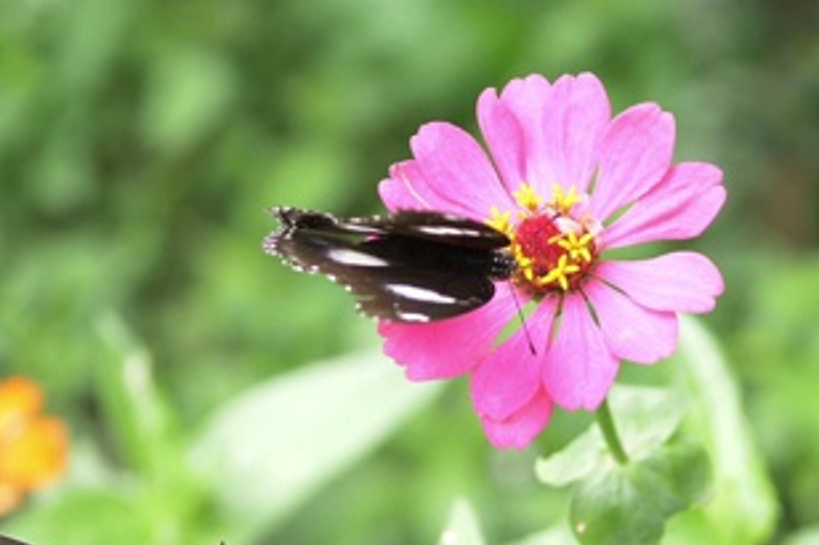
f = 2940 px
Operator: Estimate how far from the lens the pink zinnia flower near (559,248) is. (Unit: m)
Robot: Estimated at 0.496 m.
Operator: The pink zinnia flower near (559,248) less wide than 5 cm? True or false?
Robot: false
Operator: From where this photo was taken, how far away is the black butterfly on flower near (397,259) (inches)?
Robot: Somewhere near 18.6 in.
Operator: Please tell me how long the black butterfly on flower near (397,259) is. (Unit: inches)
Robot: around 1.6 in
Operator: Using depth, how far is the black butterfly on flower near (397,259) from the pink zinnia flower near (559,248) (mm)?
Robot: I get 36 mm.
